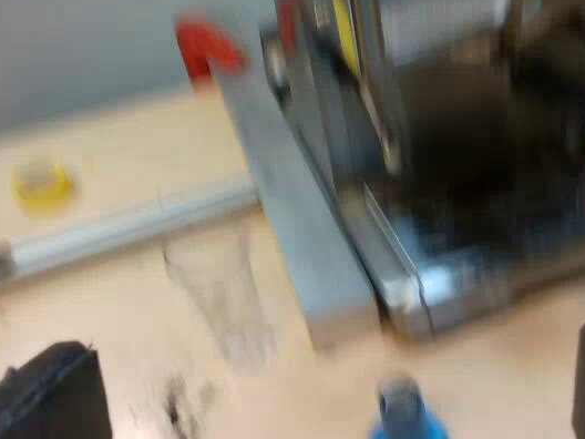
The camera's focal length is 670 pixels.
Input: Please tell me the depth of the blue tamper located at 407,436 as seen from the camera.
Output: Estimated at 37.7 centimeters.
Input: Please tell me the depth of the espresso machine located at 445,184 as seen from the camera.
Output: Estimated at 52.4 centimeters.
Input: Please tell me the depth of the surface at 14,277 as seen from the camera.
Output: Estimated at 60.9 centimeters.
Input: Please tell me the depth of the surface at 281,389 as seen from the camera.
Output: Estimated at 47.5 centimeters.
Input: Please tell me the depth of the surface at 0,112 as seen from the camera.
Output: Estimated at 85.8 centimeters.
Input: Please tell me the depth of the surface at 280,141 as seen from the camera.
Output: Estimated at 61.7 centimeters.
